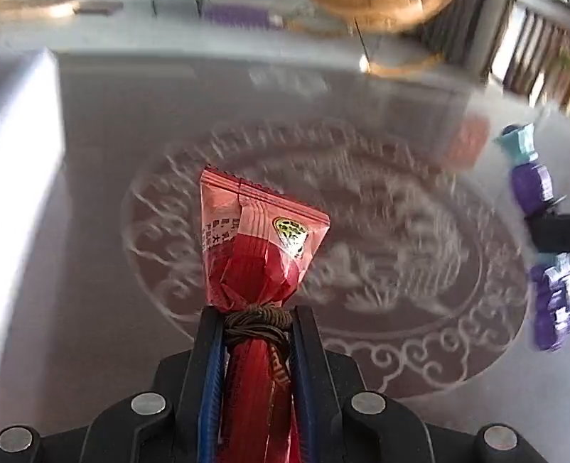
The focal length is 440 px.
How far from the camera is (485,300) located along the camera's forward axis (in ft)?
1.105

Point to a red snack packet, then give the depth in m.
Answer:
(256, 257), 0.129 m

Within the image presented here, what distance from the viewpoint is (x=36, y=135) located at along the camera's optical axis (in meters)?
0.289

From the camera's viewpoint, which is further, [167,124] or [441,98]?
[441,98]

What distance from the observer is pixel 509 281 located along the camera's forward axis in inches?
14.08

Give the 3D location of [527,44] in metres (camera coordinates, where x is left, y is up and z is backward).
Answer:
(-1.472, 1.089, -2.175)

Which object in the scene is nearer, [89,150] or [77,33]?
[89,150]

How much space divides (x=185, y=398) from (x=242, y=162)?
0.351 meters

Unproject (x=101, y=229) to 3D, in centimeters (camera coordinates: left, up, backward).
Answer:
(14.2, 0.1, -32.2)

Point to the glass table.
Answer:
(405, 158)

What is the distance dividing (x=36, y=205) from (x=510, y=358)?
0.389 metres

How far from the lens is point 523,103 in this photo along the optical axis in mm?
738

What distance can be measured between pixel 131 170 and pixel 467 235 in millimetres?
319

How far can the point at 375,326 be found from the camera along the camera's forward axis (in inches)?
11.86

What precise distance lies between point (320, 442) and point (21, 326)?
0.245 meters

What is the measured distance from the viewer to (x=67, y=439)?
7.3 centimetres

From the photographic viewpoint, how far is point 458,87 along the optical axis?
0.700 m

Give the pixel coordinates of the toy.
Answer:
(536,186)

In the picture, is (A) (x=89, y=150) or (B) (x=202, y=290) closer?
(B) (x=202, y=290)

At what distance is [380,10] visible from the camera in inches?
71.99
